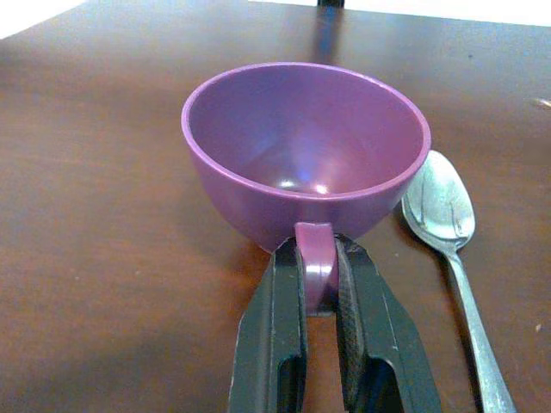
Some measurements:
distance camera the spot at pixel (48, 249)
[cm] Digits only.

19.0

Depth ordering question: the spot at pixel (36, 150) in front of the purple cup at pixel (306, 151) relative to the camera?

No

How far does the camera sit from the spot at pixel (467, 90) (cm)? Digits only.

38.3

Quick one: depth of the spot at pixel (286, 285) (cm)? Digits only.

7.9

